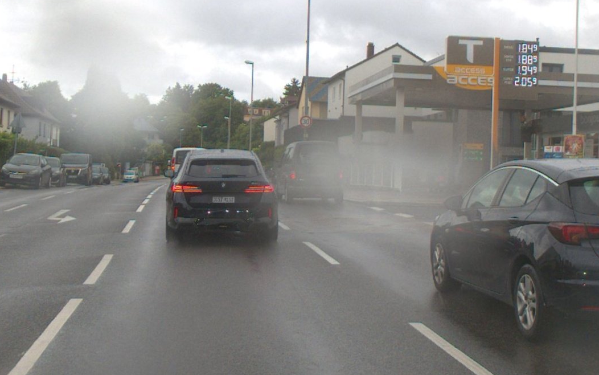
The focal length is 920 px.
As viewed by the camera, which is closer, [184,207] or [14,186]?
[184,207]

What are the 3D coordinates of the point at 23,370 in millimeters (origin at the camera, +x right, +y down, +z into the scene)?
(-1946, 1229, 6447)

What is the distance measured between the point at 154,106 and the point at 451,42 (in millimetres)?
18157

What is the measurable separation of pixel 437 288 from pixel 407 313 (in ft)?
5.69

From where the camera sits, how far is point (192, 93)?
14.1 metres

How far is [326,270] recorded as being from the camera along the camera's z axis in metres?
11.8

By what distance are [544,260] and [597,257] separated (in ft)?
1.21

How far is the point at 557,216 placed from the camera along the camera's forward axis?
6966mm

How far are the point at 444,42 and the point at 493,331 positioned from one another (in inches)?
920

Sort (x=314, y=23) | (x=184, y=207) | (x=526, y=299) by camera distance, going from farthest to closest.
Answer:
(x=314, y=23)
(x=184, y=207)
(x=526, y=299)

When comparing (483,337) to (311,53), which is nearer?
(483,337)

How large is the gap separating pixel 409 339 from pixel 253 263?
6.90 metres

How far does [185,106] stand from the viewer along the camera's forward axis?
1427cm

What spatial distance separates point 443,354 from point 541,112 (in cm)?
5179

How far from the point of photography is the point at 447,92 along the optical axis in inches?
1760

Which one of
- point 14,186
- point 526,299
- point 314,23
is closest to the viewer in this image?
point 526,299

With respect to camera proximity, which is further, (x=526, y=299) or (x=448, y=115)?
(x=448, y=115)

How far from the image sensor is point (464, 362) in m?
6.82

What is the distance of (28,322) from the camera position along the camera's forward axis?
8120 millimetres

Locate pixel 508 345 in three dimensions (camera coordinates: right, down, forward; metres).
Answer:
(1.66, 1.19, 7.46)

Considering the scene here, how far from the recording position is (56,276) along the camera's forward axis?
11.1 metres

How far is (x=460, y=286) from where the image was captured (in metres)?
10.00

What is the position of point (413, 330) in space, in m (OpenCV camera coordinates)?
(0.96, 1.14, 7.83)
